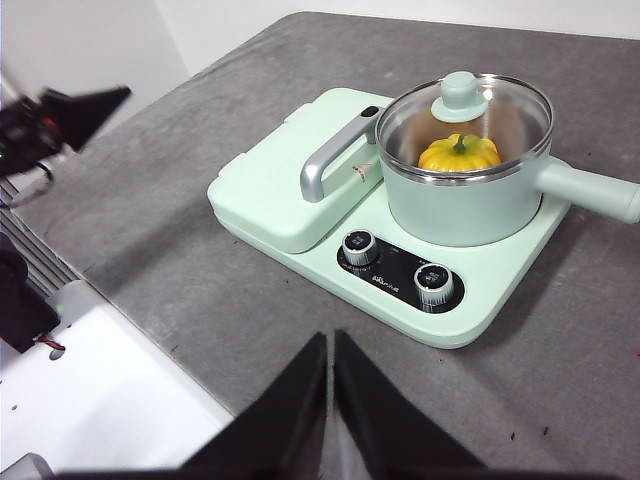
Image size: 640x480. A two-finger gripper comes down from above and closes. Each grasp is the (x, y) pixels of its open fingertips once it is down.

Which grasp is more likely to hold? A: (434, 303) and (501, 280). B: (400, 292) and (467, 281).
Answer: B

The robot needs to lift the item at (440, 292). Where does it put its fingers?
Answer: [[404, 291], [464, 282]]

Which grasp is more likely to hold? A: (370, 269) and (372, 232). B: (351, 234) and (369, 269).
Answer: B

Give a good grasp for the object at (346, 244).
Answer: [[345, 226], [384, 276]]

